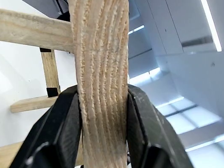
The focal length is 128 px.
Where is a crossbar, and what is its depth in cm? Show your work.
Position in the image: (13, 25)
Edges: (19, 43), (24, 13)
Size in the image = √((24 - 19)² + (43 - 13)²) = 30 px
True size ≈ 2.0 cm
Depth = focal length · true size / size in the image = 128 · 2.0 / 30 = 8.5 cm
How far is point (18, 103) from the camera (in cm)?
29.2
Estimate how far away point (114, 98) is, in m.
0.075
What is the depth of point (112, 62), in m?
0.072
